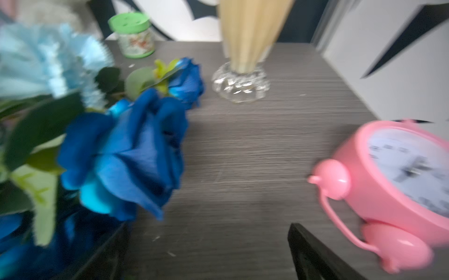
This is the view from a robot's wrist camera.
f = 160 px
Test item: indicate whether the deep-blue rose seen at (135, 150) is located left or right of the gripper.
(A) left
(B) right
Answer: A
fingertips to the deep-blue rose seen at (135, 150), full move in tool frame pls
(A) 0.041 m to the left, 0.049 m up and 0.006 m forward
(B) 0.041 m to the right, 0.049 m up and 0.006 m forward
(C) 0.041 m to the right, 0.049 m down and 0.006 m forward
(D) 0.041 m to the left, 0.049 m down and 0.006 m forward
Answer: A
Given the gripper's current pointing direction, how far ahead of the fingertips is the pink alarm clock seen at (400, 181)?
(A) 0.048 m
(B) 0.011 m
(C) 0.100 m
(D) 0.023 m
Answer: A
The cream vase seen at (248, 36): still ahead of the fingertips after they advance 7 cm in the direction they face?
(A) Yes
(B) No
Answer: A
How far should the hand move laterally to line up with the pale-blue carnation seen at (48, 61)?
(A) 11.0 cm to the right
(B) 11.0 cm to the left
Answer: B
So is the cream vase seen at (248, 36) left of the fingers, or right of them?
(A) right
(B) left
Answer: A
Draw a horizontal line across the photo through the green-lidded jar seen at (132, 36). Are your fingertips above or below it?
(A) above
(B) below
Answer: B
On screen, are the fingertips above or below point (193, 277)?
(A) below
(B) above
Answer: B
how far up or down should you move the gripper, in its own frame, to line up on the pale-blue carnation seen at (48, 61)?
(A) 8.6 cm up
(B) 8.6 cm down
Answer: A
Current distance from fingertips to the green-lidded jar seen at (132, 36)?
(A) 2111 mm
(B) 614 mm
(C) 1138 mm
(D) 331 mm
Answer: D
